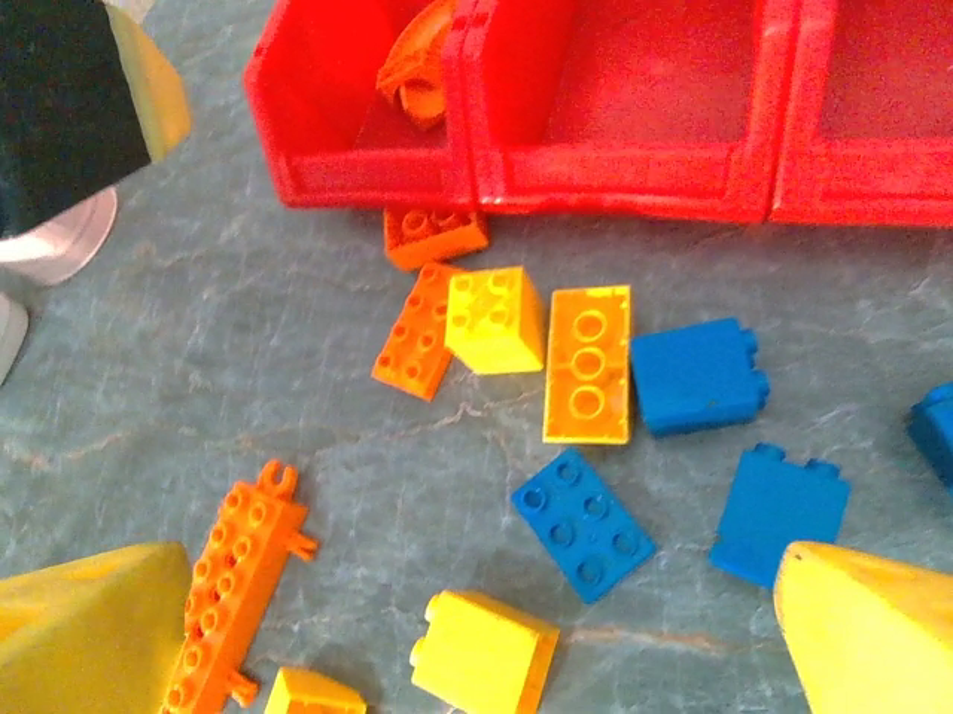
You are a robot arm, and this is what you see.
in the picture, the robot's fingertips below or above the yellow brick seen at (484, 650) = above
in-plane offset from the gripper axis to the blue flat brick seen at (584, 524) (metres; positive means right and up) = [0.037, -0.076]
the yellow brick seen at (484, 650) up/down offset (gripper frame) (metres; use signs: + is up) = -0.105
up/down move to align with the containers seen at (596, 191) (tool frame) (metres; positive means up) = 0.027
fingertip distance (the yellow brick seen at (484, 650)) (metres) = 0.123
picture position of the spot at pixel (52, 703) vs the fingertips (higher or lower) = lower
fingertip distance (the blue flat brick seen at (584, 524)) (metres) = 0.126
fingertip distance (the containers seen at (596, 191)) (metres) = 0.184
